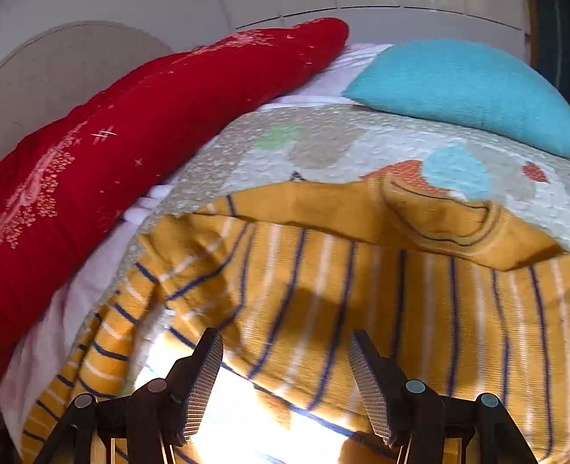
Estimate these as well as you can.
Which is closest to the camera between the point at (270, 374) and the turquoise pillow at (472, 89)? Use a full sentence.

The nearer to the camera, of the point at (270, 374) and the turquoise pillow at (472, 89), is the point at (270, 374).

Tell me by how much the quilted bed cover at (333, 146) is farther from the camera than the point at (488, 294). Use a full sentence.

Along the optical axis, the quilted bed cover at (333, 146) is offset behind the point at (488, 294) by 18.7 cm.

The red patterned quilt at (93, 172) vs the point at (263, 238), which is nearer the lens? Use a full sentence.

In the depth comparison of the red patterned quilt at (93, 172) and the point at (263, 238), the closer one is the point at (263, 238).

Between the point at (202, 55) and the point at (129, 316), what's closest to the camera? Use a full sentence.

Of the point at (129, 316) and the point at (202, 55), the one nearer the lens is the point at (129, 316).

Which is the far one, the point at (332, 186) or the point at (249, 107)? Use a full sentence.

Of the point at (332, 186) and the point at (249, 107), the camera is farther from the point at (249, 107).

